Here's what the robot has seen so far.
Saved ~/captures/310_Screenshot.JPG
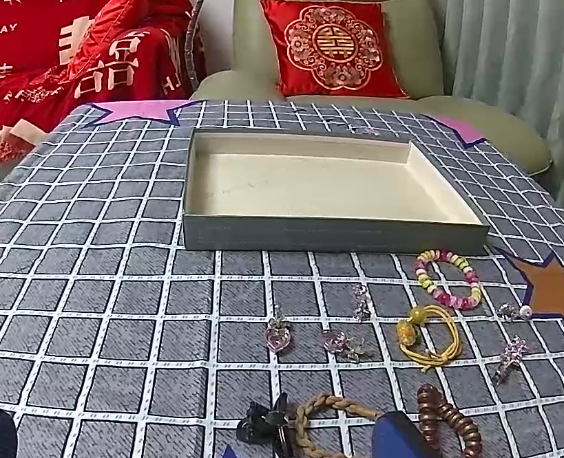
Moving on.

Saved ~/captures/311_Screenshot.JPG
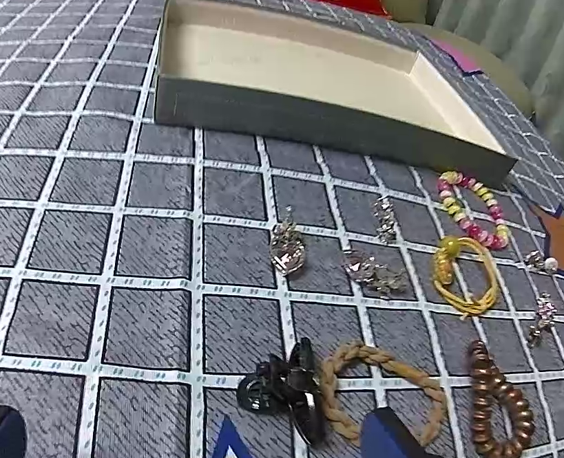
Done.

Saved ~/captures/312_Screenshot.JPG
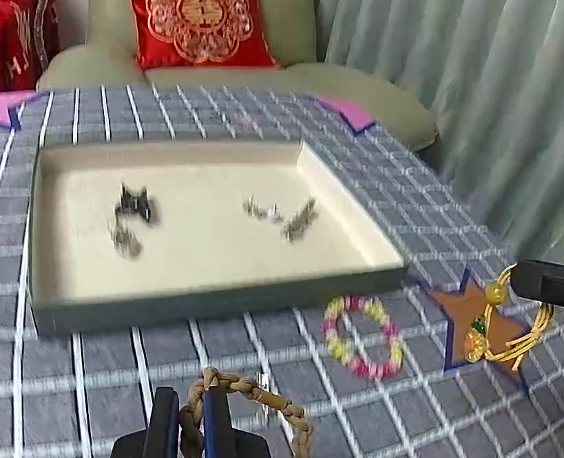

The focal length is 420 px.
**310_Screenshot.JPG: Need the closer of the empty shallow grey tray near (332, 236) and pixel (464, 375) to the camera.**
pixel (464, 375)

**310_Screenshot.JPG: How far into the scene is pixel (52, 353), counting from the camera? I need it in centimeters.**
approx. 24.5 centimetres

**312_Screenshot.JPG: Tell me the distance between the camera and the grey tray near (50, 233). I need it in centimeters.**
approx. 30.6 centimetres

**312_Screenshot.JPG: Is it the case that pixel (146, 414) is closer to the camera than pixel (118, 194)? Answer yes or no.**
yes

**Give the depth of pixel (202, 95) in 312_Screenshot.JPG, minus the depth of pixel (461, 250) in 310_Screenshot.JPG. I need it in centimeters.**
23.7 centimetres

